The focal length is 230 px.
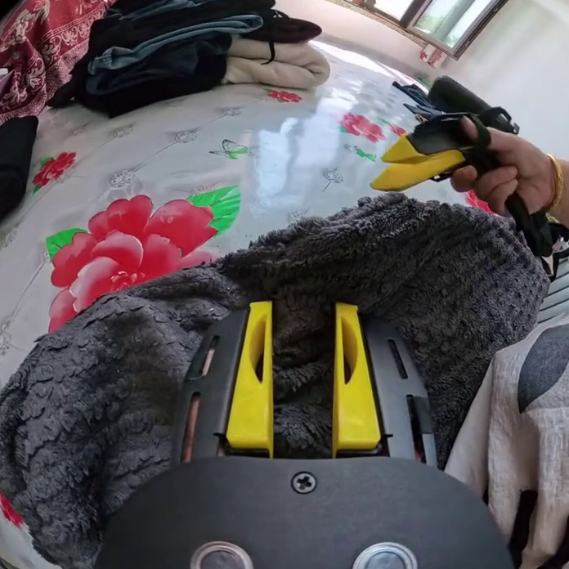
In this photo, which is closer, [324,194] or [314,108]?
[324,194]

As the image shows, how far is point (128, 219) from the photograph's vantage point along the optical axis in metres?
0.197

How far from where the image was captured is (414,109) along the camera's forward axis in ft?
1.971

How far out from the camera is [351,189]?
29.3 centimetres

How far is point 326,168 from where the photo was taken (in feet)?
0.983

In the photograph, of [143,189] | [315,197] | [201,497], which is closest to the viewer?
[201,497]

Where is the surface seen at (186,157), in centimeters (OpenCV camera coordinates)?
(-12.2, -15.6, 24.8)

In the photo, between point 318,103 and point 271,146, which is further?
point 318,103

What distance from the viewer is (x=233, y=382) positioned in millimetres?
76

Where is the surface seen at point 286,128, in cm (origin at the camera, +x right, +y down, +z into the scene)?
(-0.2, -24.9, 32.3)

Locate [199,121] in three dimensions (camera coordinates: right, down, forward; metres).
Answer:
(-0.133, -0.245, 0.288)

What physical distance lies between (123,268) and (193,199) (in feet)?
0.322

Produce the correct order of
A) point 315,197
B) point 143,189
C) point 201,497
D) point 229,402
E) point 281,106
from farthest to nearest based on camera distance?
point 281,106 > point 315,197 > point 143,189 > point 229,402 > point 201,497

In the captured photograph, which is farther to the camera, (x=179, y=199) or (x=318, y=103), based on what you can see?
(x=318, y=103)

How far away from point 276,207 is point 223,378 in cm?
20.5

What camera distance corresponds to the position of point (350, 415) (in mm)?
63

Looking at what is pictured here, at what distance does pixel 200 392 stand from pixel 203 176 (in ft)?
0.783

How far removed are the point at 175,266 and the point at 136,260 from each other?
0.038m

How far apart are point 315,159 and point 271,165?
0.071 metres

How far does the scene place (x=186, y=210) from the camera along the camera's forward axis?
0.709 ft

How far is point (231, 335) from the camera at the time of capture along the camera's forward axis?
97mm

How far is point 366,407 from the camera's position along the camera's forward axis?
65mm

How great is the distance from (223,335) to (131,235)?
0.548ft
